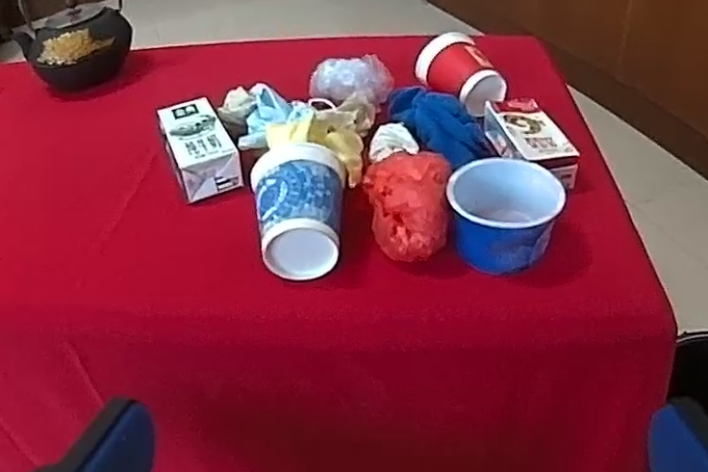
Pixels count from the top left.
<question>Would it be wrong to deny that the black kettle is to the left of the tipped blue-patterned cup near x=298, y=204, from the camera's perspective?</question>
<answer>yes</answer>
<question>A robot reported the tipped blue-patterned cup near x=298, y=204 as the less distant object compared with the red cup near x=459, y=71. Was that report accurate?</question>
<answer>yes</answer>
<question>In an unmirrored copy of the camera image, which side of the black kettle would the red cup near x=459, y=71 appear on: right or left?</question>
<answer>right</answer>
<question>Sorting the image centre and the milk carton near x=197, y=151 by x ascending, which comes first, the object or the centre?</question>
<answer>the object</answer>
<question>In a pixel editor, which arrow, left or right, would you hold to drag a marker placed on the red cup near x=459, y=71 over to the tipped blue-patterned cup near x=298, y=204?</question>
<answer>left</answer>
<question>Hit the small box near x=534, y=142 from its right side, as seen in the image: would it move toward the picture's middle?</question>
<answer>yes</answer>
